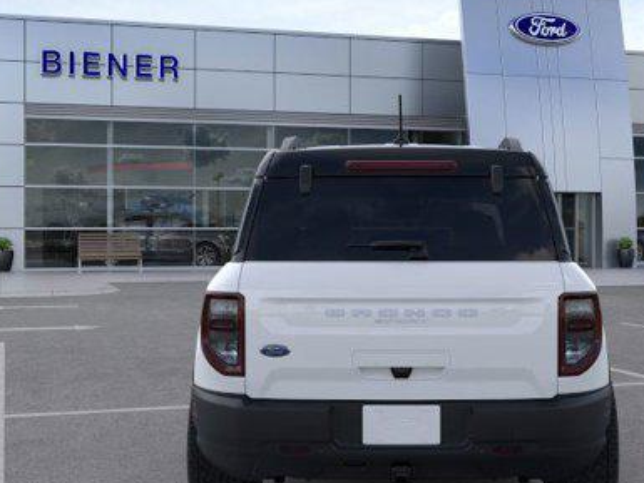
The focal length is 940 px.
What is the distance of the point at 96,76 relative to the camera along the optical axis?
983 inches

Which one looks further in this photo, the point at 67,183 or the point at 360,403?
the point at 67,183

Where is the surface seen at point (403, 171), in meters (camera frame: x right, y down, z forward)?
(0.36, -0.31, 4.09)

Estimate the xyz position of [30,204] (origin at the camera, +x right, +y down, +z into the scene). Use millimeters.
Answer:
(-7462, -954, 25002)

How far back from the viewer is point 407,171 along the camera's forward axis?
409 cm

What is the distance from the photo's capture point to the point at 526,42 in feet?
84.2

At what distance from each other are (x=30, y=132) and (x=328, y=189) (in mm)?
22309

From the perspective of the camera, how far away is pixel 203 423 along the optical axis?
404 cm

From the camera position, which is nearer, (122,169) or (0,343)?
(0,343)

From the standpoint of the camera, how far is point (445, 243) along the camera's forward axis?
3990mm

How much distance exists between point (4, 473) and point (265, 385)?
2.43 m

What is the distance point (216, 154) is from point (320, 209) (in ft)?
72.5

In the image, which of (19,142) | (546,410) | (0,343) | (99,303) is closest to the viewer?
(546,410)

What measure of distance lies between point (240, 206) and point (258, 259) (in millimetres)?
22160

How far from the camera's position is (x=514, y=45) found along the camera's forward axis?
25583mm

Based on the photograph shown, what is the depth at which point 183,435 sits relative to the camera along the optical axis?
6.46m

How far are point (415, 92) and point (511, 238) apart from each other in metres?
22.9

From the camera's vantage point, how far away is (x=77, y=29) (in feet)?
81.3

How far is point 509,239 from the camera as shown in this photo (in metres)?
3.98

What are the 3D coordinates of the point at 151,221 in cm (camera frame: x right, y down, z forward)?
(-452, -54, 2559)

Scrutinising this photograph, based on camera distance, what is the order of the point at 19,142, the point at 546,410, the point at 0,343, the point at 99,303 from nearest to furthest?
1. the point at 546,410
2. the point at 0,343
3. the point at 99,303
4. the point at 19,142

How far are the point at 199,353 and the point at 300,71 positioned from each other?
22.4 metres

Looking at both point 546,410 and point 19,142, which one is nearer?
point 546,410
